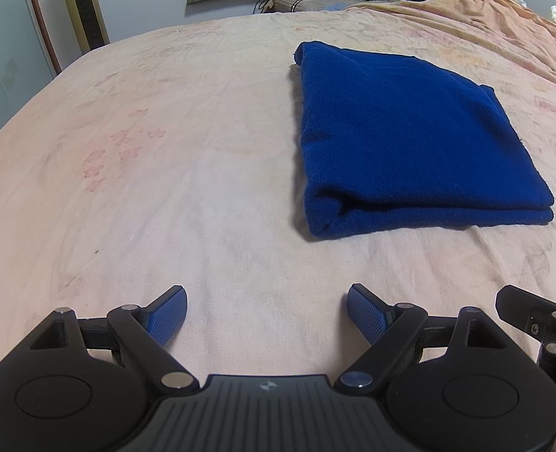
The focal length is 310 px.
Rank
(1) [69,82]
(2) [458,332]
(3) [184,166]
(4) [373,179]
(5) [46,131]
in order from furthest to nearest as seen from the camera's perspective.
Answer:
(1) [69,82]
(5) [46,131]
(3) [184,166]
(4) [373,179]
(2) [458,332]

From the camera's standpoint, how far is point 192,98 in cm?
31.8

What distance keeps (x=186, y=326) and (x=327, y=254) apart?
8.7 cm

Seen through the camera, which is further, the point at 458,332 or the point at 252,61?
the point at 252,61

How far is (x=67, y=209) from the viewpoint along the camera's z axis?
0.695 ft

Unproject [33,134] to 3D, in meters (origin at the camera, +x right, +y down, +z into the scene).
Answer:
(-0.349, -0.128, 0.318)

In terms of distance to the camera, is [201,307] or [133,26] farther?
[133,26]

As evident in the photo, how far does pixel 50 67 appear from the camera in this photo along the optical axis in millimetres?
1055

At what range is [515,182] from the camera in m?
0.177

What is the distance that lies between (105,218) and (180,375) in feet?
0.592

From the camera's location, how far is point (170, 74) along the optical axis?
0.378 metres

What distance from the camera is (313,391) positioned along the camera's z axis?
5.8 centimetres

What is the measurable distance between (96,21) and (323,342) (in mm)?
1351

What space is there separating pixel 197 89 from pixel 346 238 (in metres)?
0.268

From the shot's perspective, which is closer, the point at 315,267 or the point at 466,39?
the point at 315,267

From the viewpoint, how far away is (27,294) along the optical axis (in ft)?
0.524

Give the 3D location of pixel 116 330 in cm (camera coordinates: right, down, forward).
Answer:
(-4.7, 3.1, 7.8)

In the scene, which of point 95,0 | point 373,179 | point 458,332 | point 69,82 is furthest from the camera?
point 95,0

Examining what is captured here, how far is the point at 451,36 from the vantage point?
0.462 m

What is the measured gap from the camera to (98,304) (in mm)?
157

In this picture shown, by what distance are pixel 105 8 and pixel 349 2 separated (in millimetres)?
1090

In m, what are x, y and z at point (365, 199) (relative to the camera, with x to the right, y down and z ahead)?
(0.051, -0.015, 0.173)
